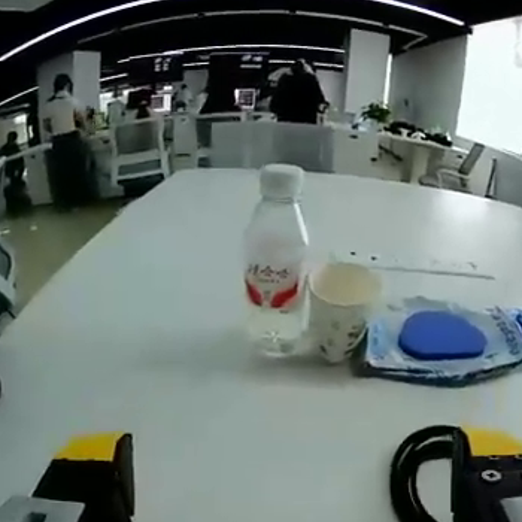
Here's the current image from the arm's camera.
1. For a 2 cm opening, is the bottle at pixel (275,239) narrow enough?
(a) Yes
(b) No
(b) No
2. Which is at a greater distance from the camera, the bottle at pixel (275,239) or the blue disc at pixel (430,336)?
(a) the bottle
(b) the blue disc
(b) the blue disc
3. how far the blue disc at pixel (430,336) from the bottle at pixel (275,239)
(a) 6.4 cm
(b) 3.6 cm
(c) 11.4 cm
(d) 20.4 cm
(d) 20.4 cm
